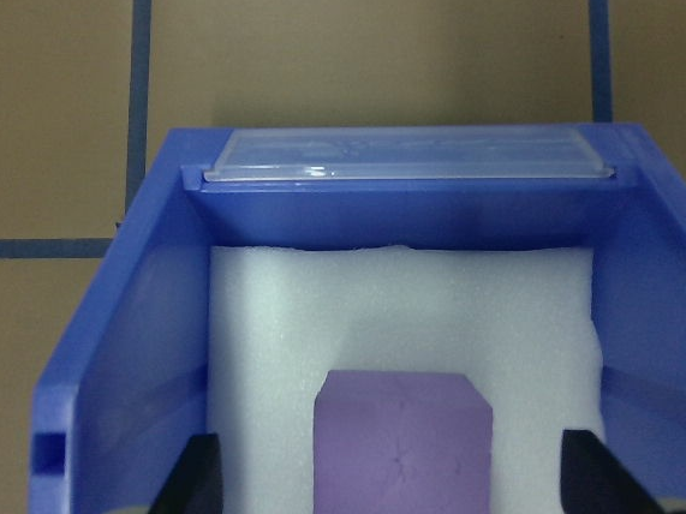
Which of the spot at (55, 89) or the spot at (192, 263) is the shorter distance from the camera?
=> The spot at (192, 263)
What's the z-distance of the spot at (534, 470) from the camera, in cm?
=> 22.6 centimeters
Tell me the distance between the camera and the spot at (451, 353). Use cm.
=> 23.0 centimeters
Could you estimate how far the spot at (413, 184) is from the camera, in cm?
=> 20.1 centimeters
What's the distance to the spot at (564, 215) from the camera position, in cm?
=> 21.4 centimeters
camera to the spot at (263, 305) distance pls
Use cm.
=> 23.3 centimeters
